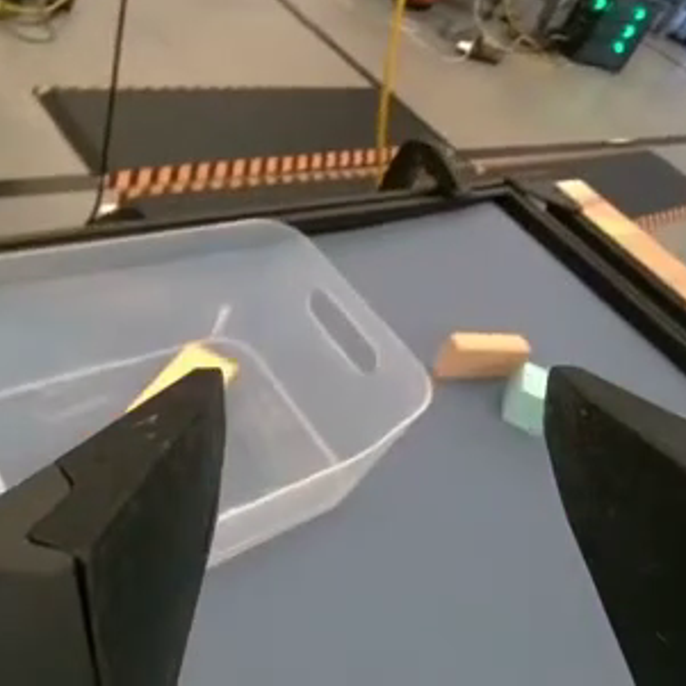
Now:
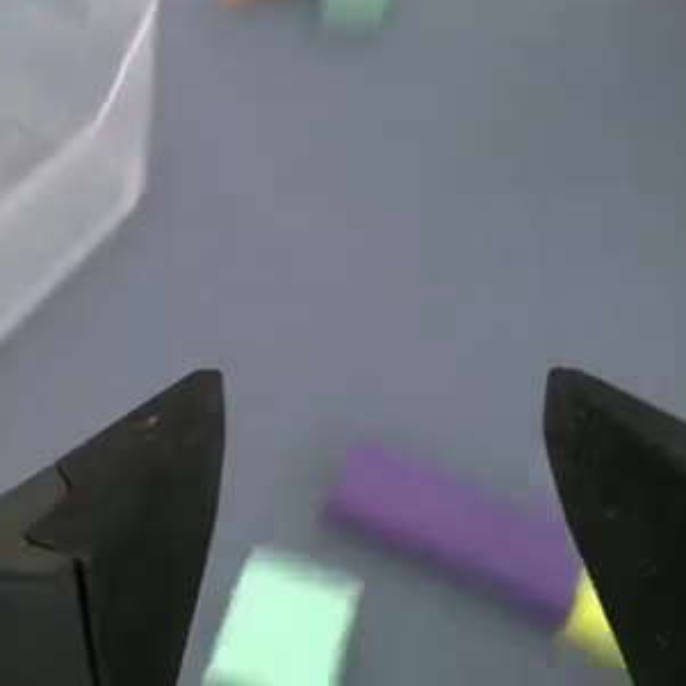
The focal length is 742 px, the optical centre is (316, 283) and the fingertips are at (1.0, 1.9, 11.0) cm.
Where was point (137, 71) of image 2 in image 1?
[400, 432]
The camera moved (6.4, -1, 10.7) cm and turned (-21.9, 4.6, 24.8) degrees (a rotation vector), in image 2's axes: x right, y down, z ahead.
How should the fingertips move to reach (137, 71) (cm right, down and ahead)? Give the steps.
In image 1: (400, 432)
Lens distortion: small
Without the rotation = (400, 432) rotated by (21.9, -4.6, -24.8) degrees = (335, 117)
Parallax in x = 335 - 137 = 198 px
Pixels from centre = 335 - 316 = 19 px
Depth = (focal length * move right - pixels from centre * move ahead) / parallax = (742 * 6.4 - 19 * 10.7) / 198 = (4748.8 - 203.3) / 198 = 4545.5 / 198 = 23.0 cm
Right of the camera = (x - centre x) * depth / focal length = (137 - 316) * 23.0 / 742 = -5.5 cm
Down from the camera = (y - centre y) * depth / focal length = (71 - 283) * 23.0 / 742 = -6.6 cm
From the fingertips = (right, down, depth) - fingertips = (-5.5, -6.6, 23.0) - (1.0, 1.9, 11.0) = (-6.5, -8.5, 12.0) cm
Between the fingers? no
